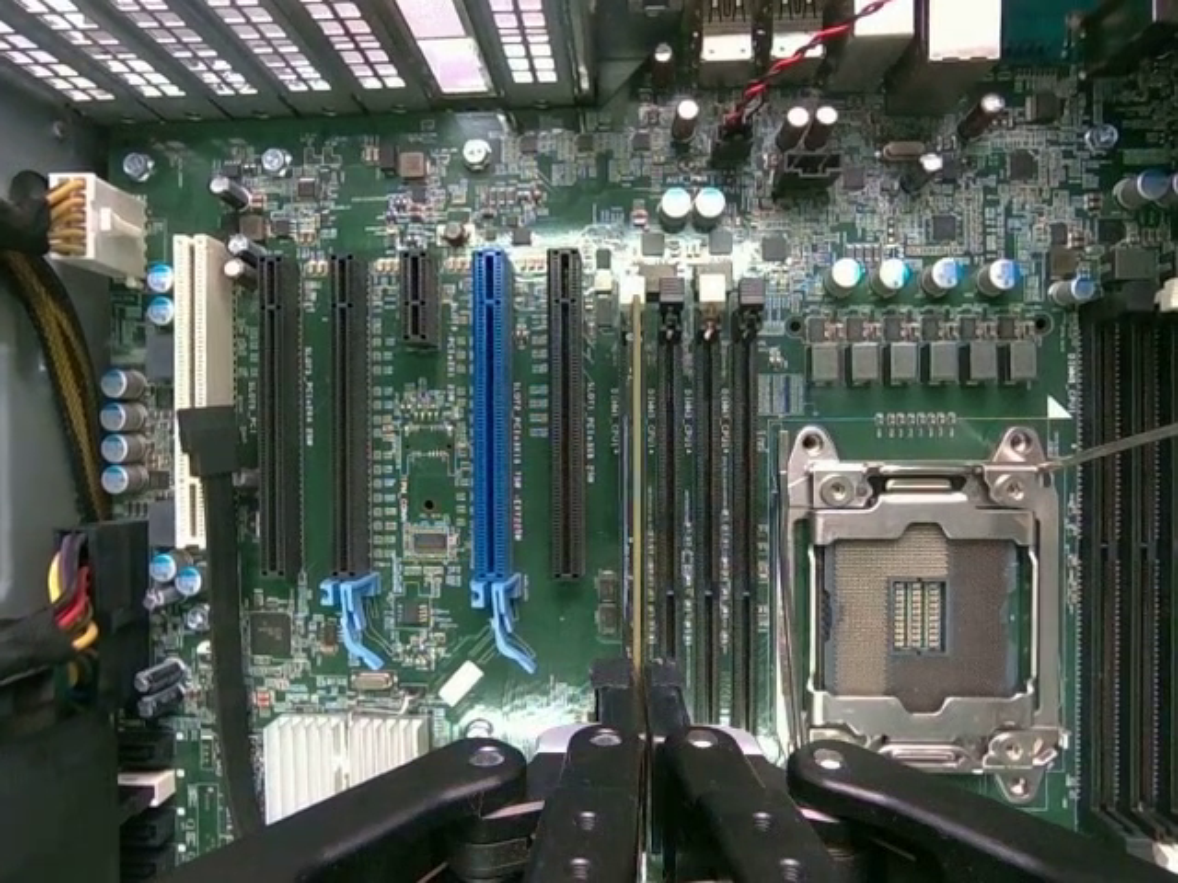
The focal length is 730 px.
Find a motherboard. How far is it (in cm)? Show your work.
Position in the image: (586, 387)
Endpoints: (116, 476), (1076, 445)
Span in pixels = sqrt((1076 - 116)^2 + (476 - 445)^2) = 961 px
True span ≈ 26.7 cm
Distance = focal length * true span / span in pixels = 730 * 26.7 / 961 = 20.3 cm
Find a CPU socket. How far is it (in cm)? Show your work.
Position in the image: (923, 565)
Endpoints: (808, 615), (1061, 615)
Span in pixels = 1061 - 808 = 253 px
True span ≈ 6.8 cm
Distance = focal length * true span / span in pixels = 730 * 6.8 / 253 = 19.6 cm
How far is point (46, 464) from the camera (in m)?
0.198
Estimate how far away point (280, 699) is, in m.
0.209
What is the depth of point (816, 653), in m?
0.197
